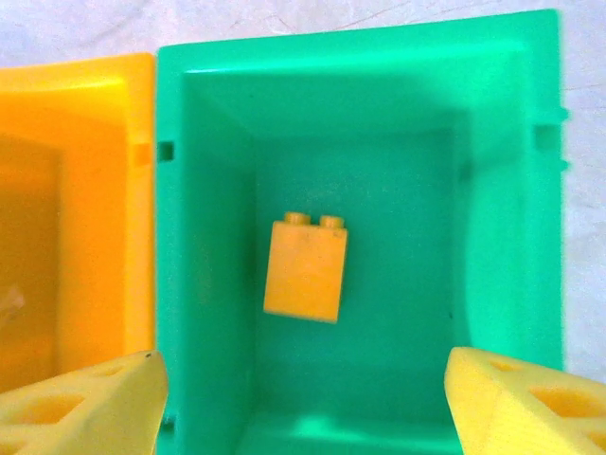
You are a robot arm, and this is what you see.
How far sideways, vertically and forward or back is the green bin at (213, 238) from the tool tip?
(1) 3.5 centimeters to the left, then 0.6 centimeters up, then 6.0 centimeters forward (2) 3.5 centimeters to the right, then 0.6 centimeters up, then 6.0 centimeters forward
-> 1
